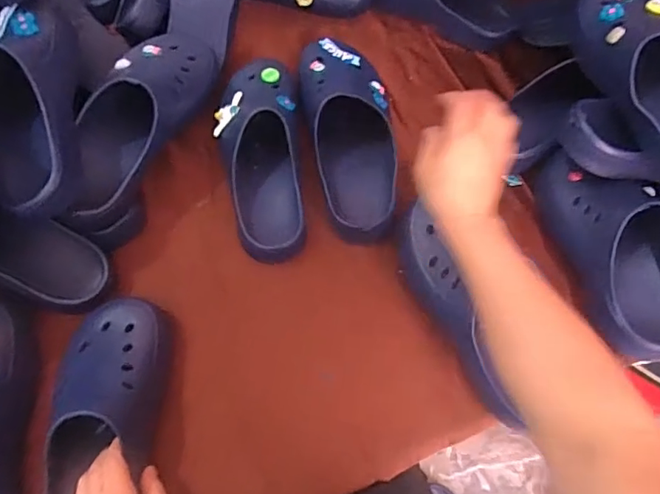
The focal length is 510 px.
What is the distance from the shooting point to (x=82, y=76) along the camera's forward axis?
65.3cm

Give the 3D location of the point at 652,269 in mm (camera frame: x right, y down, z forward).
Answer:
(378, 26, 603)

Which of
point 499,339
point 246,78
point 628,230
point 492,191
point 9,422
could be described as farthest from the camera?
point 246,78

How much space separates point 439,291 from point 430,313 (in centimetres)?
3.2

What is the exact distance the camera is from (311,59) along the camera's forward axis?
711 millimetres

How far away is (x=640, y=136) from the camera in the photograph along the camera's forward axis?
22.62 inches

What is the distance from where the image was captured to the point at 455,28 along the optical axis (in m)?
0.82

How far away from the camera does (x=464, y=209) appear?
450 mm

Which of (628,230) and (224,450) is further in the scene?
(628,230)

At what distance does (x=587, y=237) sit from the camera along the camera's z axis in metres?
0.60

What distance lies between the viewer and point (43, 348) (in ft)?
1.87

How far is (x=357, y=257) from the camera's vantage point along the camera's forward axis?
0.66 meters

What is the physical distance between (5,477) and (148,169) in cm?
39.8

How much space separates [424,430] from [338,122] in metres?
0.44

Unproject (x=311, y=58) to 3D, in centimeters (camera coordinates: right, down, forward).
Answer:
(-2.6, -26.2, 71.4)

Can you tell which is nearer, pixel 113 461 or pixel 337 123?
pixel 113 461

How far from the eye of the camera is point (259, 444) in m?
0.56

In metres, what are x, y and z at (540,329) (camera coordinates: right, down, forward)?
(0.161, 0.063, 0.392)

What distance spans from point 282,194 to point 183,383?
252 millimetres

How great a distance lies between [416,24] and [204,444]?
0.69m

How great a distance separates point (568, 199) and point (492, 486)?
70.8cm

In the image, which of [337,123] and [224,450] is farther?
[337,123]

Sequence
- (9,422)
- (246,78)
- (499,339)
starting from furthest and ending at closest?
1. (246,78)
2. (9,422)
3. (499,339)
